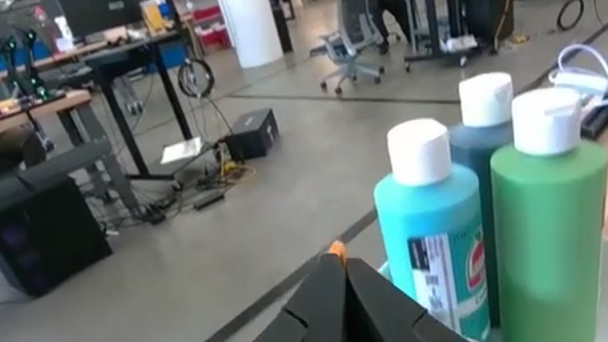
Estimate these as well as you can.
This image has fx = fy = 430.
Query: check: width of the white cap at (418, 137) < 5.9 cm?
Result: yes
